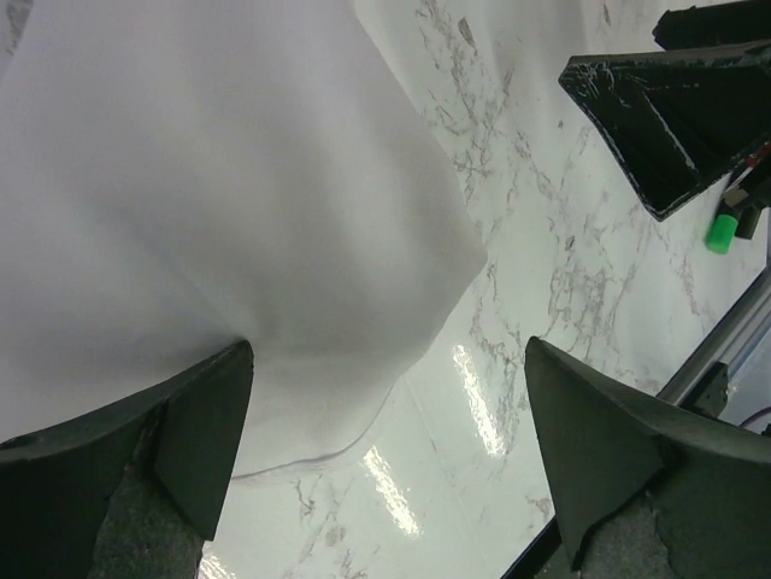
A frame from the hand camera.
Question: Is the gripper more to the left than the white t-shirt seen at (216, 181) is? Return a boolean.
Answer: False

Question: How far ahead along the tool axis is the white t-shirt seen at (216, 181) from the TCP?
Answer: 0.069 metres along the approach axis.

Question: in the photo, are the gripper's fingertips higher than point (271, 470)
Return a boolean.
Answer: True.

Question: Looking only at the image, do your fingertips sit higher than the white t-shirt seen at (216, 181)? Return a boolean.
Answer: False.

